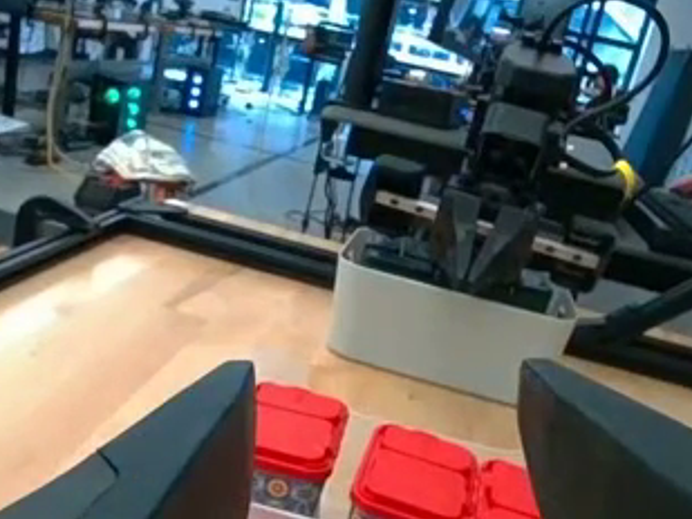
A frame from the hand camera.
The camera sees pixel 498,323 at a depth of 56.1cm.
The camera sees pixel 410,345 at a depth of 58.3cm.
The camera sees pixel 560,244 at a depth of 54.6cm.
